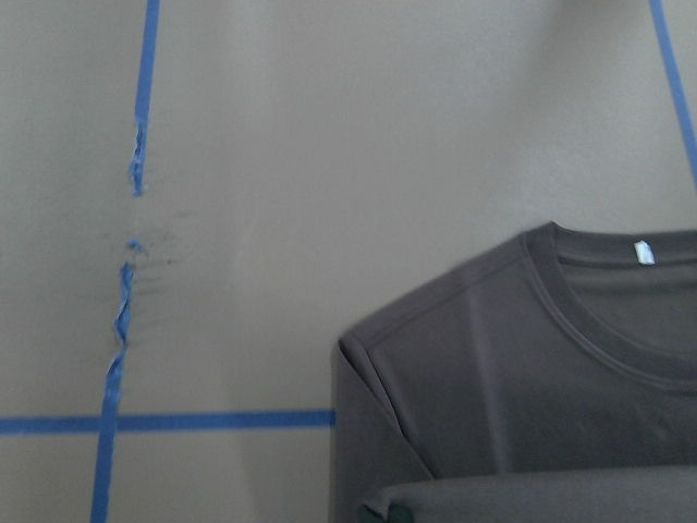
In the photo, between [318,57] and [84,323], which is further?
[318,57]

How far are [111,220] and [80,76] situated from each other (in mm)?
118

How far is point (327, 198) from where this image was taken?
347 mm

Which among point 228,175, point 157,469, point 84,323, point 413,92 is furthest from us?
point 413,92

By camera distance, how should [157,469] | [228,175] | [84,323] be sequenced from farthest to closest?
[228,175], [84,323], [157,469]

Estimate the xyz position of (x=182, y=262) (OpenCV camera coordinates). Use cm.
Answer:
(-10.9, -0.2, 33.1)

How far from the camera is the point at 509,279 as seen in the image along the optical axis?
1.091ft

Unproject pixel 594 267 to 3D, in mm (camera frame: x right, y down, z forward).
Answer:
(163, 2, 337)

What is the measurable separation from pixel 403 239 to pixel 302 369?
0.109 meters

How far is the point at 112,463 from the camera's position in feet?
0.965

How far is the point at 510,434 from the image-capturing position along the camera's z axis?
0.302 meters

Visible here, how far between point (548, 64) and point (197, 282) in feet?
0.995

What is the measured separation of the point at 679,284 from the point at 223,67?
0.353 meters

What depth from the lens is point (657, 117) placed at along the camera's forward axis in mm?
374

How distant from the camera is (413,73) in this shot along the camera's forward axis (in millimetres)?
378

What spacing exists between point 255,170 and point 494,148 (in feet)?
0.559

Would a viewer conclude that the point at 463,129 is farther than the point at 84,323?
Yes

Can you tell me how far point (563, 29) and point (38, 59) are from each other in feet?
1.307

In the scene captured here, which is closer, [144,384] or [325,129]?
[144,384]

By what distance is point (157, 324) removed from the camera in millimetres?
319

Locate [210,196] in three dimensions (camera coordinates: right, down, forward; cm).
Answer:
(-9.4, -4.6, 34.5)

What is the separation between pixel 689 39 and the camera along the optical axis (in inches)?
15.57

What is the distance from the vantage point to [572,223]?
0.347m
